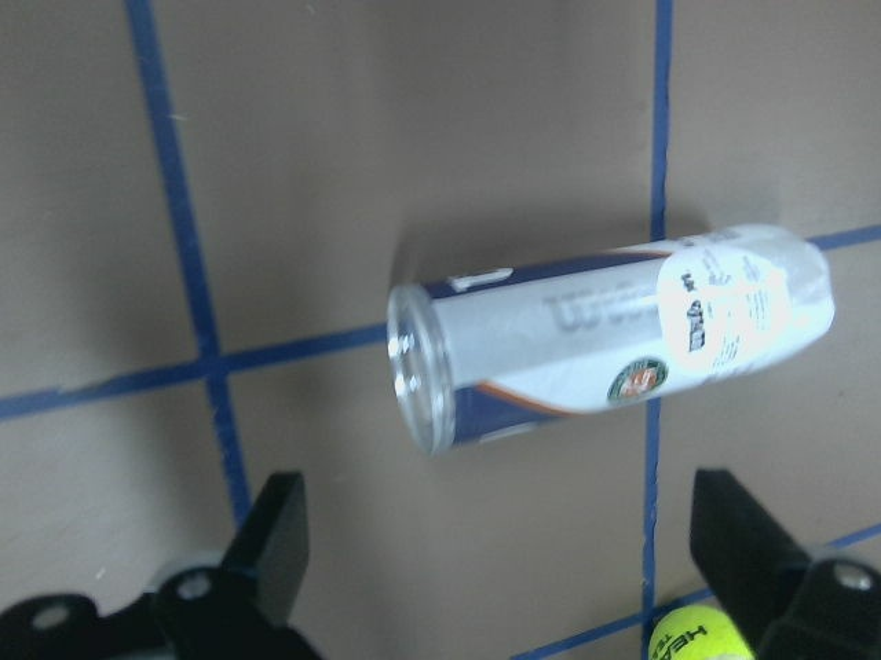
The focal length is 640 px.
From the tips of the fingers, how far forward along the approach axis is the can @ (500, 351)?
10.9 cm
